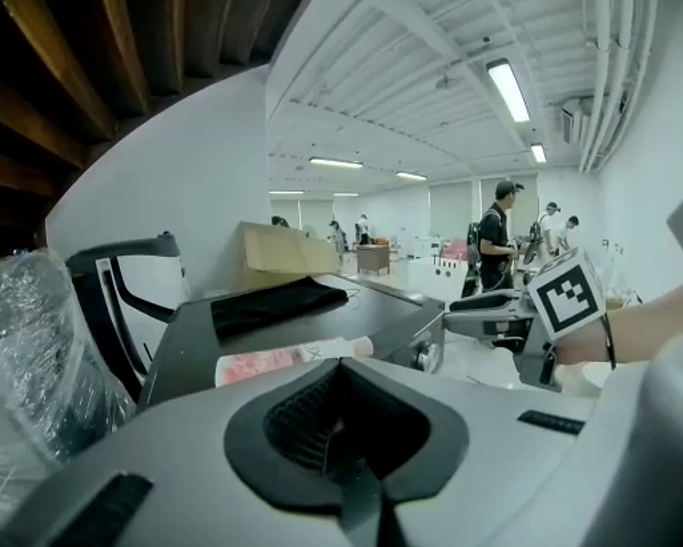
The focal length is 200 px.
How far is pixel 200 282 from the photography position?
128.2 cm

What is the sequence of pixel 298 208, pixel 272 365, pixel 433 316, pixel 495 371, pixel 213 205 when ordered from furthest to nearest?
pixel 298 208 > pixel 495 371 > pixel 213 205 > pixel 433 316 > pixel 272 365

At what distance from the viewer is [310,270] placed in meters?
1.05

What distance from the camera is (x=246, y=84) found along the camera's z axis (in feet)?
3.65

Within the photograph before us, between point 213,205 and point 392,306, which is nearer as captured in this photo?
point 392,306

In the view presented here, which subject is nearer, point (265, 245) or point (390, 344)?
point (390, 344)

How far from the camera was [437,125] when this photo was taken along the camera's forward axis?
2494 mm

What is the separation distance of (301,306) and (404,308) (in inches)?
10.13

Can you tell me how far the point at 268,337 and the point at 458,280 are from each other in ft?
11.24

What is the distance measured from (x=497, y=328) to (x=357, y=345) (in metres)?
0.19

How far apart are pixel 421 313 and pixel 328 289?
0.913 ft

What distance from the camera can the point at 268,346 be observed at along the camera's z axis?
352 mm

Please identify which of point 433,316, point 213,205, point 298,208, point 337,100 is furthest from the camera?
point 298,208

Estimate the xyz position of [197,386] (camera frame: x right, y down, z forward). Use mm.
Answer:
(-210, 172, 236)

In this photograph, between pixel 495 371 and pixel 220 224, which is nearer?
pixel 220 224

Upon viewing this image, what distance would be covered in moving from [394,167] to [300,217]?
9.551 ft

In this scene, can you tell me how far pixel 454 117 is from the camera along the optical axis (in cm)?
219.5

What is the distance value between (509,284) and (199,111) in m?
3.15

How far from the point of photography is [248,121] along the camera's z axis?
1236 mm

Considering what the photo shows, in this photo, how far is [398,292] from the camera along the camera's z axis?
59.0cm

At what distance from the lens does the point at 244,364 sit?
0.744 feet

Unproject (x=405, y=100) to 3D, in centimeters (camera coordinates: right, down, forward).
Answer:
(81.4, -210.1, 190.3)

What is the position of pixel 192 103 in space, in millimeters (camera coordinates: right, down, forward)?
(-1048, -1202, 911)
